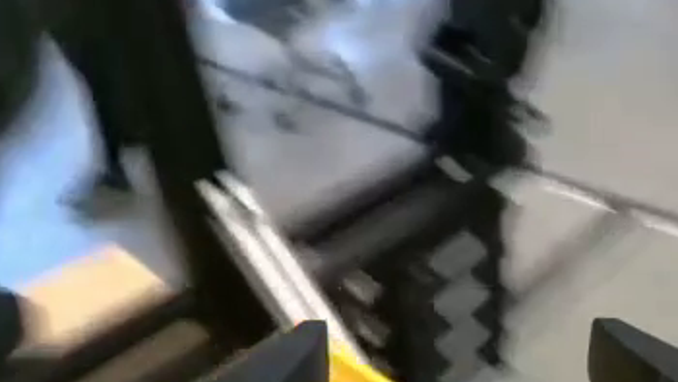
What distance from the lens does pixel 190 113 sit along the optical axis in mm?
314

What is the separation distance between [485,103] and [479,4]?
0.07 meters

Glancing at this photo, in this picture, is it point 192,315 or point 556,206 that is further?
point 556,206

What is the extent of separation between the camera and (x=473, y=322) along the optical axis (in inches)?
19.51

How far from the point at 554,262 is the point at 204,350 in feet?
5.08

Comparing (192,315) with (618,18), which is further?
(618,18)

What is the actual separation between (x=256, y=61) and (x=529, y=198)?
1959 mm

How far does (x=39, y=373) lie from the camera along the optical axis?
1.192ft

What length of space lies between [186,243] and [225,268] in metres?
0.02

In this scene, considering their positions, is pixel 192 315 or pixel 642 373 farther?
pixel 192 315

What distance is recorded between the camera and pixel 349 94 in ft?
9.87

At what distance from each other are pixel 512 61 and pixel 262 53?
3285 millimetres

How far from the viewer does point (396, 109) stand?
2.76m

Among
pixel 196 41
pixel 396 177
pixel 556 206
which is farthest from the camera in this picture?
pixel 556 206

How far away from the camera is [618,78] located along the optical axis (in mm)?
2836

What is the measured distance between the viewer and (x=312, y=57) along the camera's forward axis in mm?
3493

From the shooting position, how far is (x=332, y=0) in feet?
10.70

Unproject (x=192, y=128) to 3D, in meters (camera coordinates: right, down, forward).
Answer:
(-0.070, -0.029, 0.316)

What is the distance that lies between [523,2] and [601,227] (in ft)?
5.31

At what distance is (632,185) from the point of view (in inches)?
79.58

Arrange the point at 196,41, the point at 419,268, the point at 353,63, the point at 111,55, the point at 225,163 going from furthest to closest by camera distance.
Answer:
the point at 353,63, the point at 419,268, the point at 225,163, the point at 196,41, the point at 111,55

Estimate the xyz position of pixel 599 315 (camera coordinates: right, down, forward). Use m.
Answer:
(0.665, 0.315, 1.522)

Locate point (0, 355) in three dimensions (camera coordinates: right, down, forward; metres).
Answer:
(-0.106, 0.053, 0.206)
